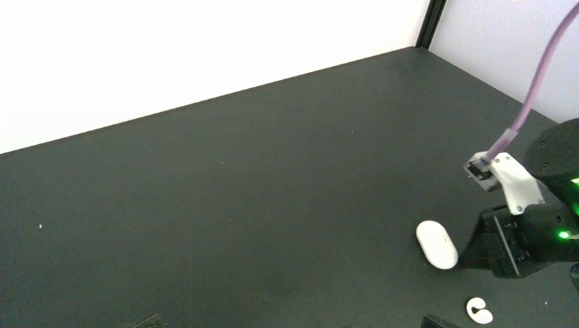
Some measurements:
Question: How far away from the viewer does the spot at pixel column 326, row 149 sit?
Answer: About 52.8 centimetres.

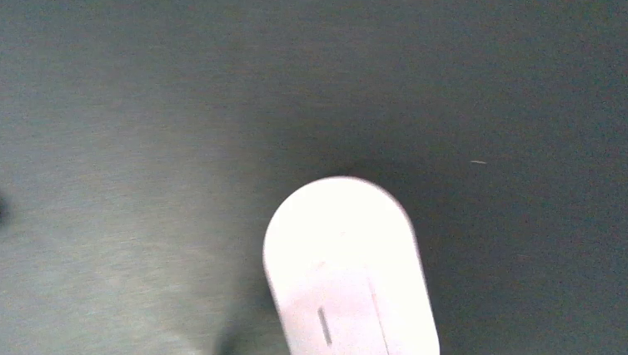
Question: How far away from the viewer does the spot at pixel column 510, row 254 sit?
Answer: About 11.0 centimetres.

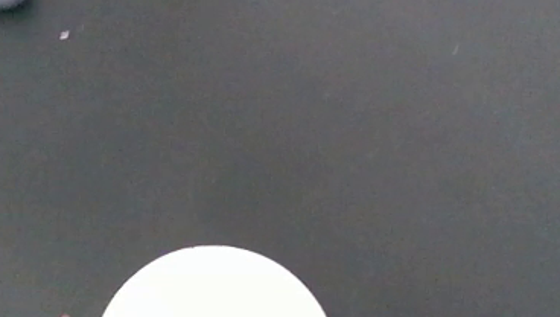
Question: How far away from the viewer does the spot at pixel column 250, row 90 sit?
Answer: About 44.5 centimetres.

